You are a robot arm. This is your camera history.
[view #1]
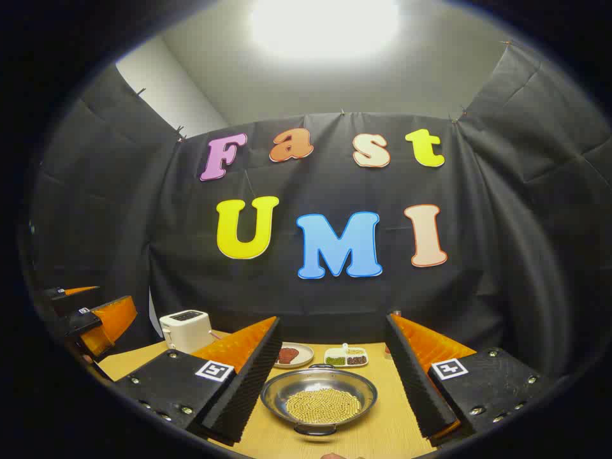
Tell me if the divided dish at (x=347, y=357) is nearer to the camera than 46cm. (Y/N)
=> N.
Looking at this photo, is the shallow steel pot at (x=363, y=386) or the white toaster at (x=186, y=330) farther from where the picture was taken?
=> white toaster
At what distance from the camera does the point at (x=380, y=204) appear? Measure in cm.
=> 86.4
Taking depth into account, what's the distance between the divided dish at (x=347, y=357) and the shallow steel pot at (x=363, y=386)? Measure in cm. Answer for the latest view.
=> 23.3
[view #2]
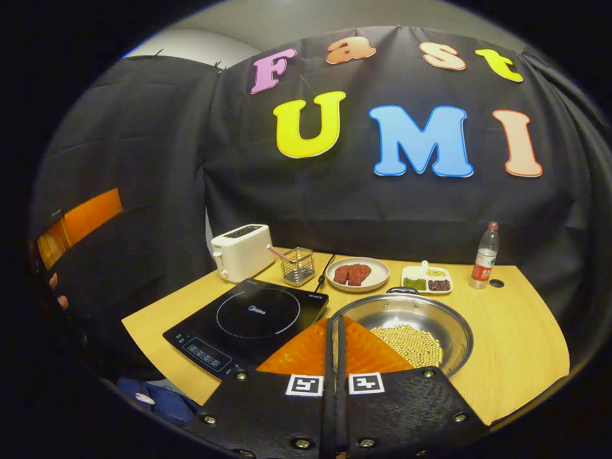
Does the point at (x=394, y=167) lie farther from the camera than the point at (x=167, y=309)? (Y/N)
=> Y.
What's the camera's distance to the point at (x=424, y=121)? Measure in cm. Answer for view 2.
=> 53.7
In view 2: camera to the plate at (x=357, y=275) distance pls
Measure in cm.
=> 61.1
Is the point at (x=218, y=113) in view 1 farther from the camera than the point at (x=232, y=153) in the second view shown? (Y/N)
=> Y.
